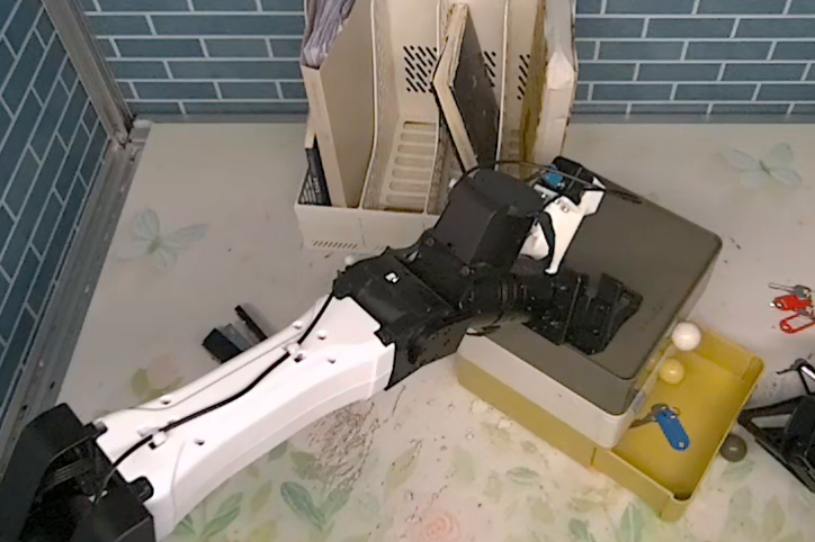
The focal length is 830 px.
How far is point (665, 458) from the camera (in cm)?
90.2
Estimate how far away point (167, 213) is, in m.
1.123
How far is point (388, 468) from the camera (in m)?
0.899
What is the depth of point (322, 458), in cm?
90.9
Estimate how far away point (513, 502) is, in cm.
87.9
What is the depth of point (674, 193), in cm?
115.3
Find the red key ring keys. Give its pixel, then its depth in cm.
(798, 299), 104.6 cm
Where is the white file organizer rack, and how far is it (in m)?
(435, 74), 0.993 m
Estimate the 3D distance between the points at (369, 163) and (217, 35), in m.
0.304
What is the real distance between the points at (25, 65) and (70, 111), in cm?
13.2
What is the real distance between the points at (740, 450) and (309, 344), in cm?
54.8
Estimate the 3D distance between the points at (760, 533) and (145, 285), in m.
0.787
